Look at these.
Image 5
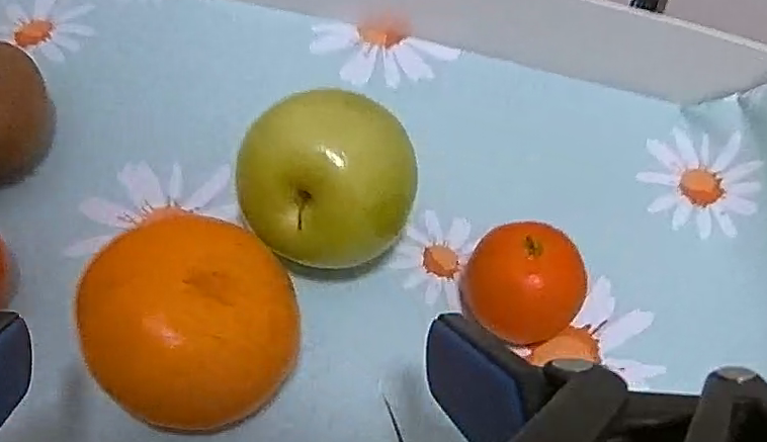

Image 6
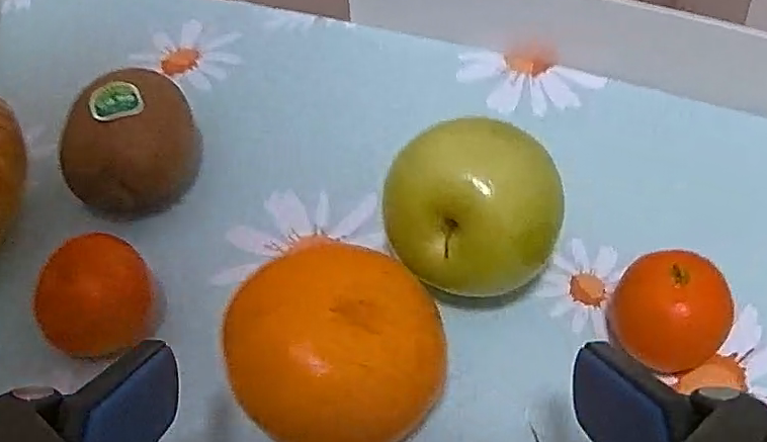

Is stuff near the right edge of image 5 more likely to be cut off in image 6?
yes
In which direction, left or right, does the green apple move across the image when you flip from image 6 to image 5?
left
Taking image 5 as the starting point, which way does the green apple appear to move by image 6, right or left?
right
